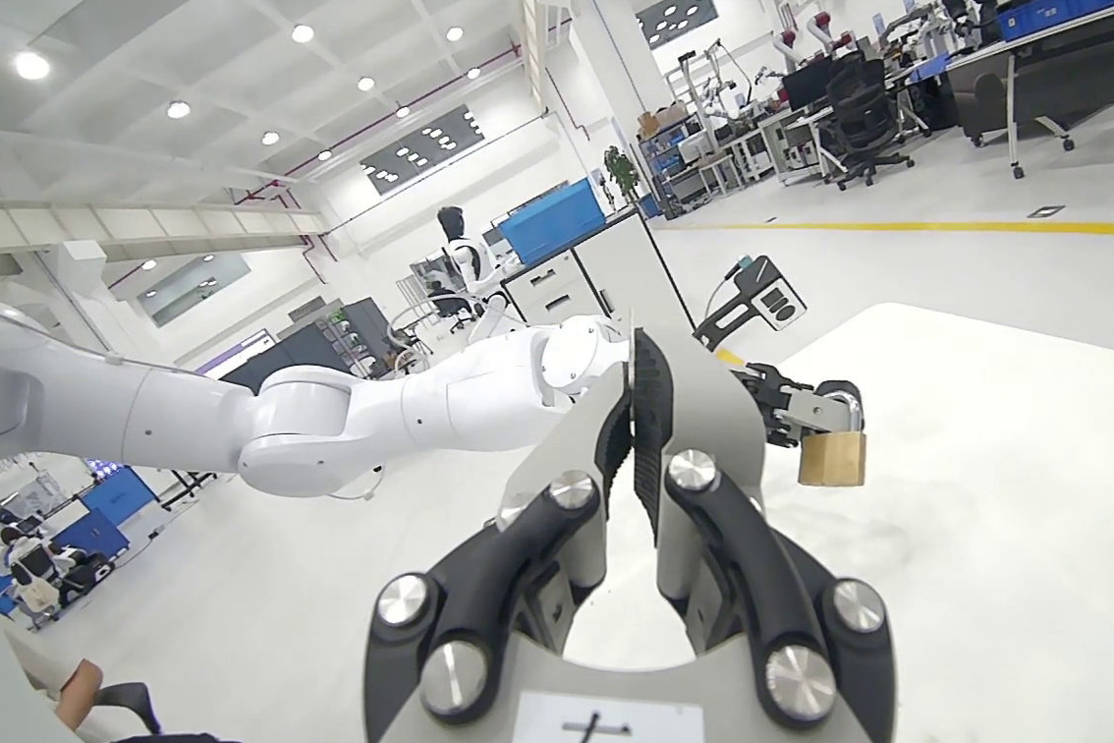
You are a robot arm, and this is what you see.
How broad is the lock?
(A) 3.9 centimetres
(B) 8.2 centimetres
(A)
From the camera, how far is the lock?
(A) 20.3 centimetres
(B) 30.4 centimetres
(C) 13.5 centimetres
(B)
